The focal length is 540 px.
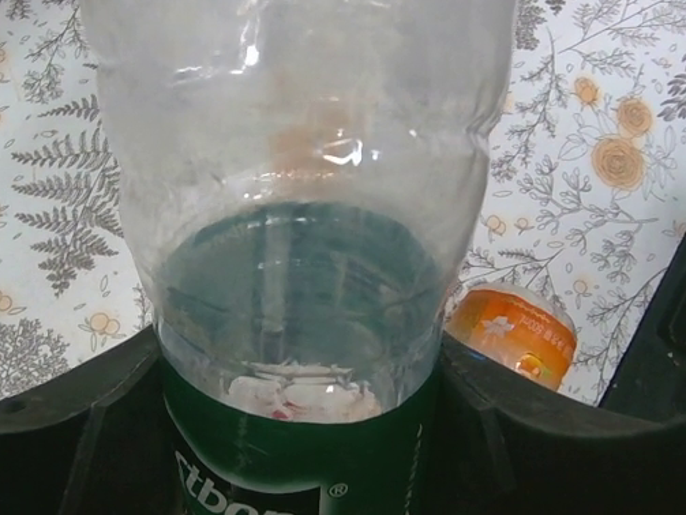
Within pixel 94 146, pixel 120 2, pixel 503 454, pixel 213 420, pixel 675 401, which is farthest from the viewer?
pixel 675 401

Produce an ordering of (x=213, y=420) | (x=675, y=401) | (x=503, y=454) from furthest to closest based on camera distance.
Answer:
(x=675, y=401), (x=213, y=420), (x=503, y=454)

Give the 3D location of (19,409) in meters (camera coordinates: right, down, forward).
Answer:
(-0.045, 0.021, 0.070)

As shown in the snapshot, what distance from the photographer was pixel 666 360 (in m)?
0.357

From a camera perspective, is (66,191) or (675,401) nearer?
(66,191)

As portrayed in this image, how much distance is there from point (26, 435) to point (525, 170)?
1.173 ft

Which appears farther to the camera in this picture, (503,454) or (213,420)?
(213,420)

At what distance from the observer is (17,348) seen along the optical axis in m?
0.278

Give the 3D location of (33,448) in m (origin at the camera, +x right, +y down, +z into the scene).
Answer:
(-0.032, 0.020, 0.053)

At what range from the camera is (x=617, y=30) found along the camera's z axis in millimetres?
408

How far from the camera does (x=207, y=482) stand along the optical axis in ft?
0.310

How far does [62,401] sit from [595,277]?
13.78 inches

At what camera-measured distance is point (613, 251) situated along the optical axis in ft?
1.201

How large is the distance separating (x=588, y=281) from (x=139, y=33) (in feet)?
1.086

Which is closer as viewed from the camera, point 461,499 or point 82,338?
point 461,499

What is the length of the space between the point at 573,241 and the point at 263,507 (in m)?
0.322

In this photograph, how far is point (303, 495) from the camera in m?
0.088

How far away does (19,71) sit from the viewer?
31.0 cm

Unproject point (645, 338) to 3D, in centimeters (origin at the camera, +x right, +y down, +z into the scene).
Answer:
(19.4, 5.2, 35.7)

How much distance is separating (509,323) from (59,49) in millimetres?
310

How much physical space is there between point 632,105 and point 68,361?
1.347ft

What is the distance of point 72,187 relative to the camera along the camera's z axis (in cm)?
30.2

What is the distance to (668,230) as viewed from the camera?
37.9cm
